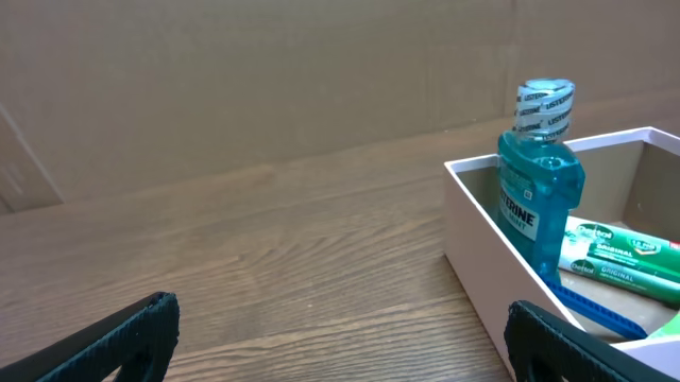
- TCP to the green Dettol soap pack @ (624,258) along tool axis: 15.0 centimeters.
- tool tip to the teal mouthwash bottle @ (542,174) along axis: 12.9 centimeters.
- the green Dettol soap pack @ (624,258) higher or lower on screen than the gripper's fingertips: Higher.
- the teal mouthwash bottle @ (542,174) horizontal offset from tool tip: Right 12.8 centimeters.
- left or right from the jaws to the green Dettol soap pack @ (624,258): Right.
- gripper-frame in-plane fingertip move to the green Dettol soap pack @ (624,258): Right 22.6 centimeters and down 9.5 centimeters.
